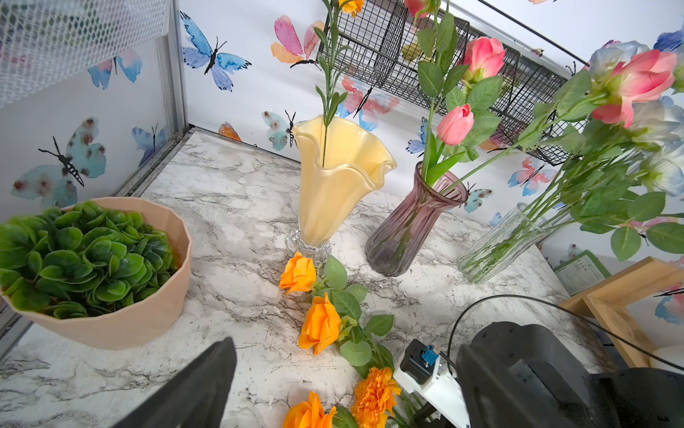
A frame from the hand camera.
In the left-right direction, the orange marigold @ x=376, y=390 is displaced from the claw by 3.8cm to the right.
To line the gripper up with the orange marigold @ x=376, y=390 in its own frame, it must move 22.1cm down.
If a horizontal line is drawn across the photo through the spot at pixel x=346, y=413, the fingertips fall above it.
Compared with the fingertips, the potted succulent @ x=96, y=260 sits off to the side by 23.2cm to the left.
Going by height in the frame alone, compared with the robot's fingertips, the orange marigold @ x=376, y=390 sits lower.
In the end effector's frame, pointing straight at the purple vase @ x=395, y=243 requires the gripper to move down.
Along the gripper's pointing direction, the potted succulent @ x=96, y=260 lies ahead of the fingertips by 12.0cm.
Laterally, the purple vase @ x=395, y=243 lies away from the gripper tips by 9.4cm to the right.
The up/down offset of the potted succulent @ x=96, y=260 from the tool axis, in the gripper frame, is 4.5cm down.
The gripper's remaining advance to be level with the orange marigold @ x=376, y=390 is 11.1cm.
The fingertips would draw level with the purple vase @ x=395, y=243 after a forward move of 31.7cm.
